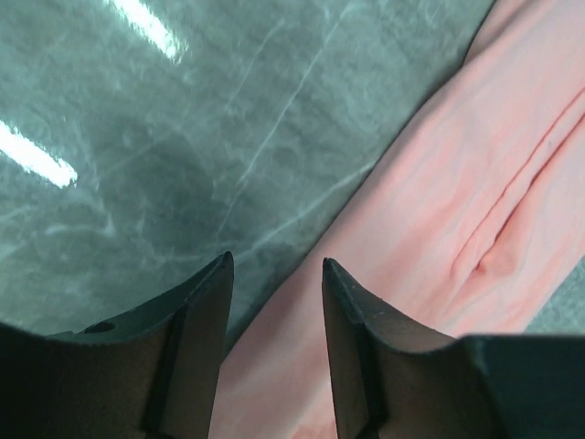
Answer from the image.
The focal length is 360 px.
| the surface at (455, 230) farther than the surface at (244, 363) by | 3.3cm |
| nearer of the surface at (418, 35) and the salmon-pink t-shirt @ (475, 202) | the surface at (418, 35) |
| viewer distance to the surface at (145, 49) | 13.1cm |
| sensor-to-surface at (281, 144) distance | 16.4cm |
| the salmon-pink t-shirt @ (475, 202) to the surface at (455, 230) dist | 2.2cm |
